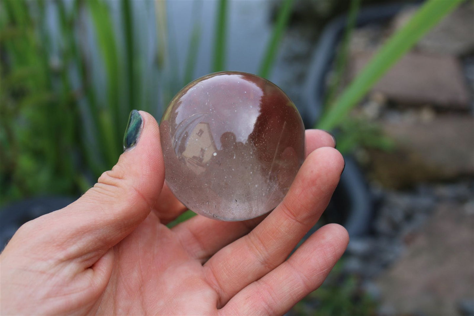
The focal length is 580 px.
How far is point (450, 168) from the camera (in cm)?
121.8
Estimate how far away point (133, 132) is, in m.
0.656
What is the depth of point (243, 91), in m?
0.620
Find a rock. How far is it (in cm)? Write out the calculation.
Pixel: (420, 80)
Opposite edges: (351, 67), (468, 91)
Size in pixels = √((468 - 351)² + (91 - 67)²) = 119 px
Physical size ≈ 30.0 cm
Depth = focal length × physical size / size in pixels = 580 × 30.0 / 119 = 146.2 cm
